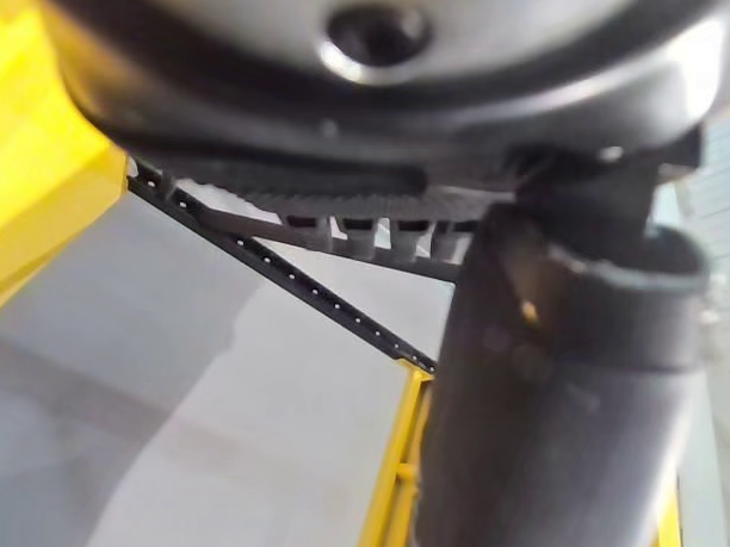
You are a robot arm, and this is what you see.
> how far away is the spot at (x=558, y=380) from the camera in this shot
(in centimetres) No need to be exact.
It's roughly 4 centimetres from the lens.
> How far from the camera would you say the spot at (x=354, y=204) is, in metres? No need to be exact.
Estimated at 0.07 metres.
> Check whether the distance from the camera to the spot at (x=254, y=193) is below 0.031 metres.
No
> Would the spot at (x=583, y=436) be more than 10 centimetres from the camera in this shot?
No
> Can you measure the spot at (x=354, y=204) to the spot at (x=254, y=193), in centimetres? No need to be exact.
My estimate is 2 centimetres.
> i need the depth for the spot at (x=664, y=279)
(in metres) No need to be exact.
Its depth is about 0.04 metres.
